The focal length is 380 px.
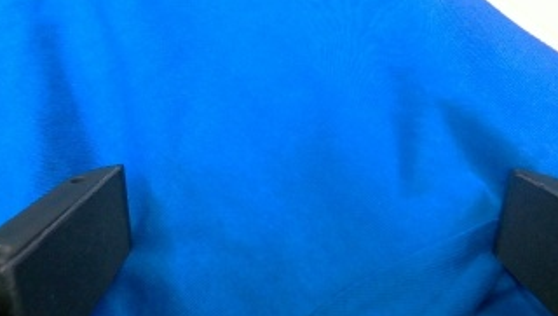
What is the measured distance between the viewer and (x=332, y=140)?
0.101m

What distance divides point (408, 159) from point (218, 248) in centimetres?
5.2

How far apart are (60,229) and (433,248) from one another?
76 millimetres

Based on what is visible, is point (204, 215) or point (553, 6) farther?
point (553, 6)

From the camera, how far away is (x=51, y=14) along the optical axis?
0.402 feet

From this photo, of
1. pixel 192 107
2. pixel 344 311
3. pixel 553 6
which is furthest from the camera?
pixel 553 6

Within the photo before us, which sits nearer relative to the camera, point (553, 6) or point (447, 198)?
point (447, 198)

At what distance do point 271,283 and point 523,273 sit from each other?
5.3cm

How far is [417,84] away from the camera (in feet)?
0.341

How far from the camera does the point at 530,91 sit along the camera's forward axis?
10.0 centimetres

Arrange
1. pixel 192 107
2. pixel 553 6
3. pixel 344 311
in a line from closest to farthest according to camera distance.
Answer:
pixel 344 311 → pixel 192 107 → pixel 553 6

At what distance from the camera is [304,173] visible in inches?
3.87

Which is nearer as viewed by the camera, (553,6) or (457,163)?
(457,163)

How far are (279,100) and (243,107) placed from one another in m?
0.010

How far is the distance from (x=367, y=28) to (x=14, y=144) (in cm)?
10.5

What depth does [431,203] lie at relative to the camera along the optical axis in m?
0.092

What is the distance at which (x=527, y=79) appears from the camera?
10.1cm

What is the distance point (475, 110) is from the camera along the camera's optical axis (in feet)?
0.324

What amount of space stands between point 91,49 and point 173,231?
6.4 cm

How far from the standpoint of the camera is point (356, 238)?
91mm

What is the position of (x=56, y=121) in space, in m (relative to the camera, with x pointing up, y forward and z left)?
(0.010, 0.103, 0.062)

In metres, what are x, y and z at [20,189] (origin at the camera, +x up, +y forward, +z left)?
(-0.008, 0.097, 0.068)

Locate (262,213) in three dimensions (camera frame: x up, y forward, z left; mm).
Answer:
(-14, 95, 4)
